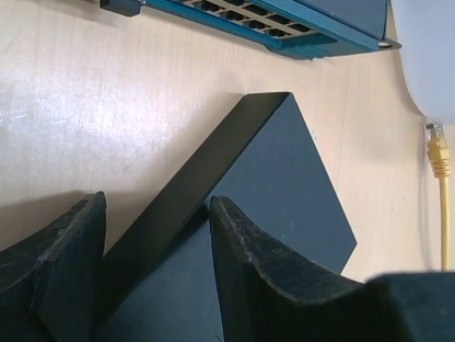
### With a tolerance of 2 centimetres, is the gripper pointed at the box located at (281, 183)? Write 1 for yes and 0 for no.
0

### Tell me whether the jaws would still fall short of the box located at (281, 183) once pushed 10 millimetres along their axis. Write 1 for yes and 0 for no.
1

